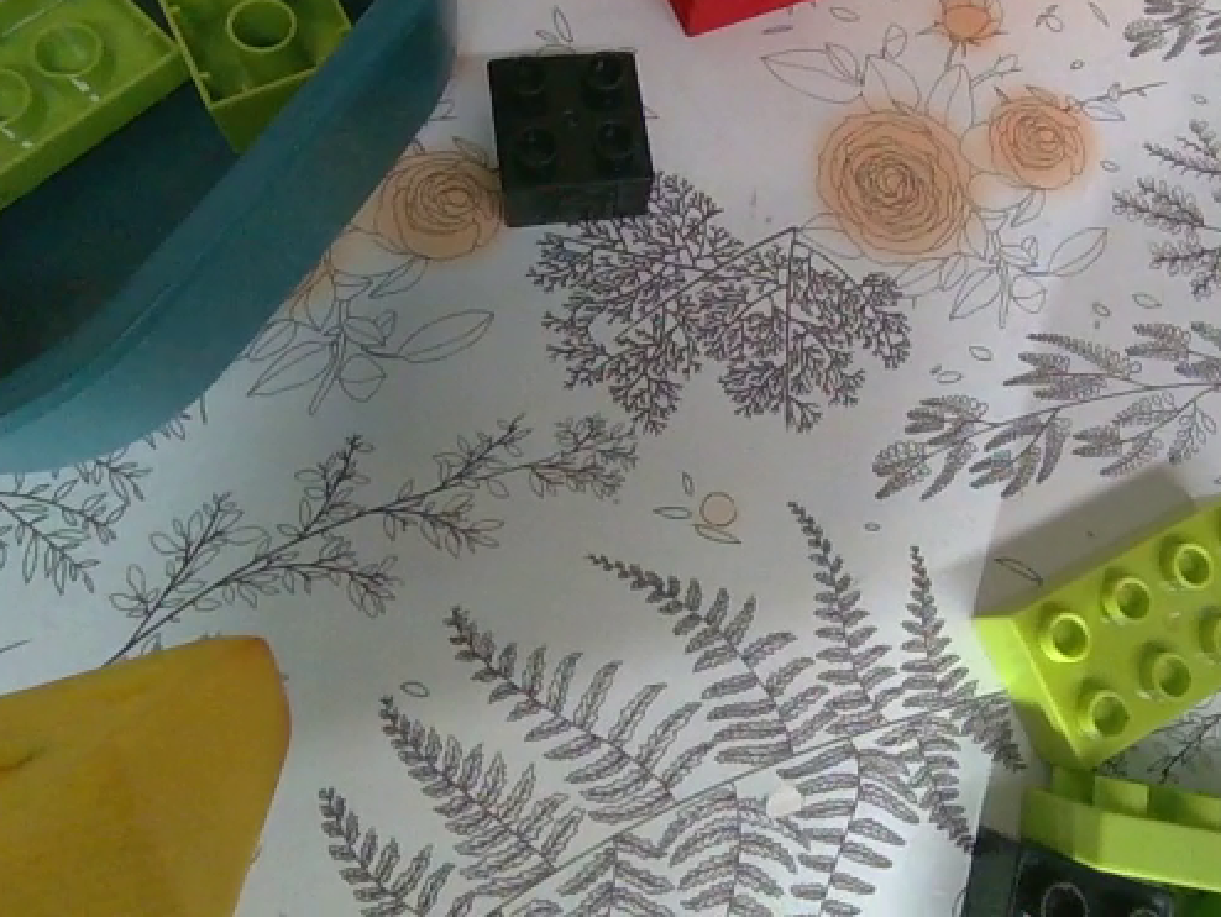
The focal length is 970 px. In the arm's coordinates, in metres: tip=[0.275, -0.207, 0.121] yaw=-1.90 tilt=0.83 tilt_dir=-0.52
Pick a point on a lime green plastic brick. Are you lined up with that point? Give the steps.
Lime green plastic brick: at (1148, 658)
Where the gripper would land if lowered straight down: (649, 681)
Gap right in the picture ≈ 0.097 m
Gap up in the picture ≈ 0.004 m
Picture right, in the arm's axes = (cos(yaw), sin(yaw)) = (cos(-1.90), sin(-1.90)) = (-0.323, -0.946)
Picture up, in the arm's axes = (-sin(yaw), cos(yaw)) = (0.946, -0.323)
Move = gap right × picture right + gap up × picture up = 0.097 × (-0.323, -0.946) + 0.004 × (0.946, -0.323) = (-0.028, -0.093) m
Goal = tip + move = (0.275, -0.207) + (-0.028, -0.093) = (0.247, -0.300) m
Length of the move = √((-0.028)² + (-0.093)²) = 0.097 m
Lined up (within 0.02 m)? 0.097 ≥ 0.02, so no
